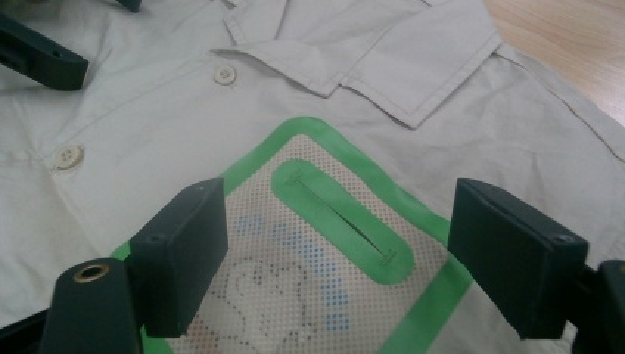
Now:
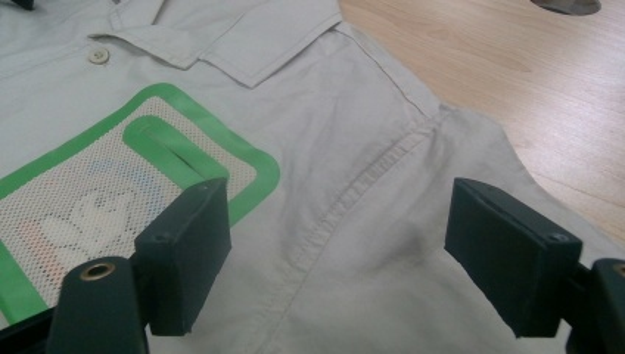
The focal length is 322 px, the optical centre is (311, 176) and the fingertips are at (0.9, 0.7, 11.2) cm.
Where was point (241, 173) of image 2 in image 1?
[427, 250]
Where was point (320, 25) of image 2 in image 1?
[482, 49]
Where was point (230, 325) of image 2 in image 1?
out of view
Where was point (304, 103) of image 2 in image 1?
[486, 156]
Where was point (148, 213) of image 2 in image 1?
[327, 302]
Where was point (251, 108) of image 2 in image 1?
[419, 158]
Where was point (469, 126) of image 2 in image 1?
out of view
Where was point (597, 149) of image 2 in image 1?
out of view
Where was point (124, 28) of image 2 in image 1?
[251, 43]
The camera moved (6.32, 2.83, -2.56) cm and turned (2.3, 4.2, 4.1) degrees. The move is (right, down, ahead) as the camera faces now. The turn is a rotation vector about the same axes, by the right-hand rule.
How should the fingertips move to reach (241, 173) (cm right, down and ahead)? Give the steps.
Match in image 1: (427, 250)
Lens distortion: small
Without the rotation = (427, 250) rotated by (-2.3, -4.2, -4.1) degrees = (407, 254)
Shift in x = 407 - 241 = 166 px
Pixels from centre = 407 - 311 = 96 px
Depth = (focal length × move right - pixels from centre × move ahead) / shift = (322 × 6.32 - 96 × (-2.56)) / 166 = (2035.04 - (-245.76)) / 166 = 2280.8 / 166 = 13.7 cm
Right of the camera = (x - centre x) × depth / focal length = (241 - 311) × 13.7 / 322 = -3.0 cm
Down from the camera = (y - centre y) × depth / focal length = (173 - 176) × 13.7 / 322 = -0.1 cm
Offset = (right, down, depth) - fingertips = (-3.0, -0.1, 13.7) - (0.9, 0.7, 11.2) = (-3.9, -0.8, 2.5) cm
Would closing now pinch that exact spot? no
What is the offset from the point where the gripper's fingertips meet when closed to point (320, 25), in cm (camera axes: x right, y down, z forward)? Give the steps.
Match in image 1: (482, 49)
Lens distortion: small
Without the rotation = (482, 49) rotated by (-2.3, -4.2, -4.1) degrees = (442, 57)
Shift in x = 442 - 320 = 122 px
Pixels from centre = 442 - 311 = 131 px
Depth = (focal length × move right - pixels from centre × move ahead) / shift = (322 × 6.32 - 131 × (-2.56)) / 122 = (2035.04 - (-335.36)) / 122 = 2370.4 / 122 = 19.4 cm
Right of the camera = (x - centre x) × depth / focal length = (320 - 311) × 19.4 / 322 = 0.5 cm
Down from the camera = (y - centre y) × depth / focal length = (25 - 176) × 19.4 / 322 = -9.1 cm
Offset = (right, down, depth) - fingertips = (0.5, -9.1, 19.4) - (0.9, 0.7, 11.2) = (-0.4, -9.8, 8.2) cm
Would closing now pinch that exact spot? no
